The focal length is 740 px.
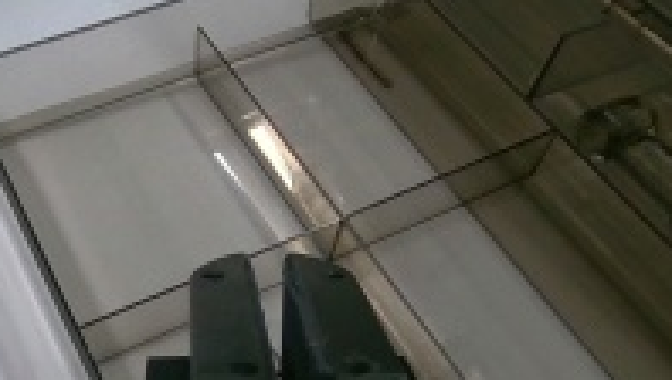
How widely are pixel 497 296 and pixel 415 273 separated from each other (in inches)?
0.80

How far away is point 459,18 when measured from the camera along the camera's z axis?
0.613 ft

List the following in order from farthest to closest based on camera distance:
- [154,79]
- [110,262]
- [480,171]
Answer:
[154,79], [480,171], [110,262]

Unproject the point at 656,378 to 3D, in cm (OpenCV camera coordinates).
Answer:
(7.2, 4.4, 17.9)

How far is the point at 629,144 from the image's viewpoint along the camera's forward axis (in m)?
0.15

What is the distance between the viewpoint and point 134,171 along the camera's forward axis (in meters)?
0.19

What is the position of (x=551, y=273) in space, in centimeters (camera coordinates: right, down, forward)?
(5.2, 2.1, 19.4)

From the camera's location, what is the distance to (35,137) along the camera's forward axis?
7.57 inches

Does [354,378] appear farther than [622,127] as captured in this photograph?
No

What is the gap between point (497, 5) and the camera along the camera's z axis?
175 mm

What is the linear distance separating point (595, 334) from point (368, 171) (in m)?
0.07

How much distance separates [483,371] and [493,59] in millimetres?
72

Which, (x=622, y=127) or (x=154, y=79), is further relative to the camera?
(x=154, y=79)

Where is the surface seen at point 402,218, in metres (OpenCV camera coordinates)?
(0.016, 0.008, 0.194)

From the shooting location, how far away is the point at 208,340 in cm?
7.9

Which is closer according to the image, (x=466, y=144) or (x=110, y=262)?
(x=110, y=262)

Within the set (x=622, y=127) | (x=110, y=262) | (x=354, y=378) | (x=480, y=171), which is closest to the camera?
(x=354, y=378)

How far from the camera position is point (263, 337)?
81 mm

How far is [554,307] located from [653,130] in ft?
0.18

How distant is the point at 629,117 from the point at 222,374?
10.7 cm

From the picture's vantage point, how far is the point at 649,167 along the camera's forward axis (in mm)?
149

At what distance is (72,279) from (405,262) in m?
0.08

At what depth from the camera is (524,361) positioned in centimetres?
17.8
